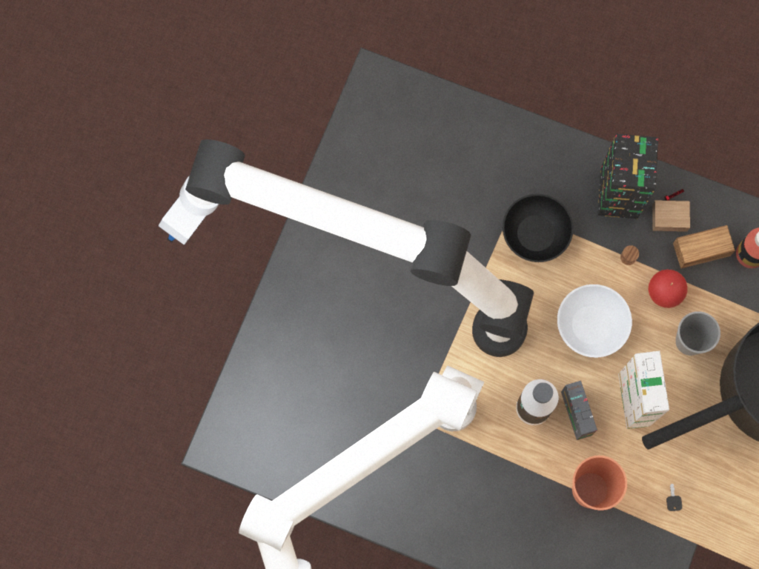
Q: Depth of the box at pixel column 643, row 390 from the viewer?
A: approximately 233 cm
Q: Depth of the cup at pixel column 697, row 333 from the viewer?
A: approximately 253 cm
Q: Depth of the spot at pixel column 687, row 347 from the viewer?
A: approximately 245 cm
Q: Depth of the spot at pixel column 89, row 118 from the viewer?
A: approximately 343 cm
